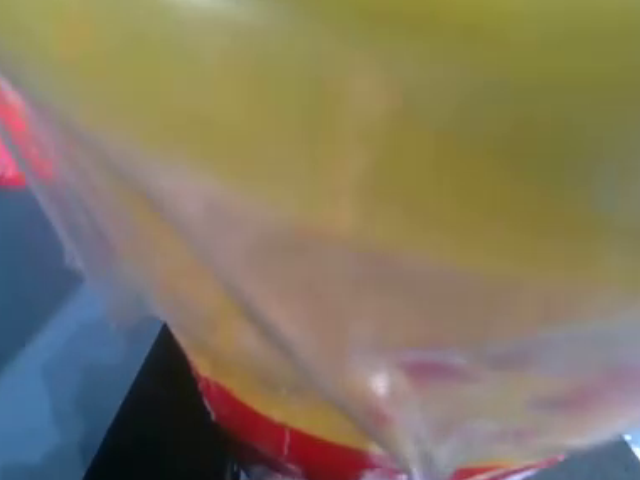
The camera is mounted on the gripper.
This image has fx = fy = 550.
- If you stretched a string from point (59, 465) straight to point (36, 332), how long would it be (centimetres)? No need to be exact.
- 7 centimetres
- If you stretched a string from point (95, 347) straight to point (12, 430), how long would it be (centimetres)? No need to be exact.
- 5 centimetres
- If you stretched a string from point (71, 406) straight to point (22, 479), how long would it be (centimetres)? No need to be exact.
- 3 centimetres
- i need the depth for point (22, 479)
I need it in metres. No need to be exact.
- 0.22 metres
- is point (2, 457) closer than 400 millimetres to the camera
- yes
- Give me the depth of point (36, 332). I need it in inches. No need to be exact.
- 10 inches
